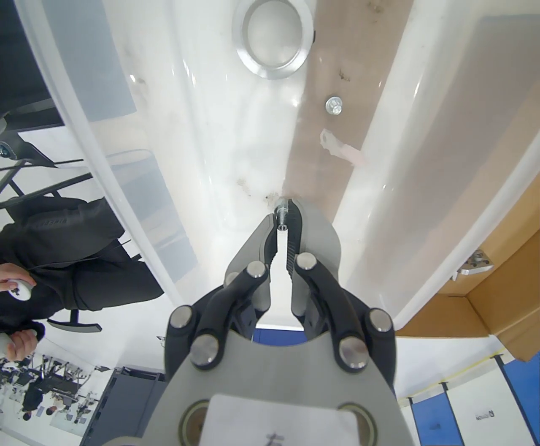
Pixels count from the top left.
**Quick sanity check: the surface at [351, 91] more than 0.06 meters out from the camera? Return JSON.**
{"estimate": true}

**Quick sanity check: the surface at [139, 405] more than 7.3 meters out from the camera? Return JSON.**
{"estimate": false}

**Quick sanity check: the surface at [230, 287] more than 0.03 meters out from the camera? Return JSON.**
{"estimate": true}

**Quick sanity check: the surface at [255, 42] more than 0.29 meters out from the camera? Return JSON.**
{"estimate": false}

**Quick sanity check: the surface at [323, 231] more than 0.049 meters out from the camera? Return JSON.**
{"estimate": true}

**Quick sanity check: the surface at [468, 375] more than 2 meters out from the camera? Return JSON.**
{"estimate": true}

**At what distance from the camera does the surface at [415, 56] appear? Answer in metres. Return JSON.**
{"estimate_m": 0.134}

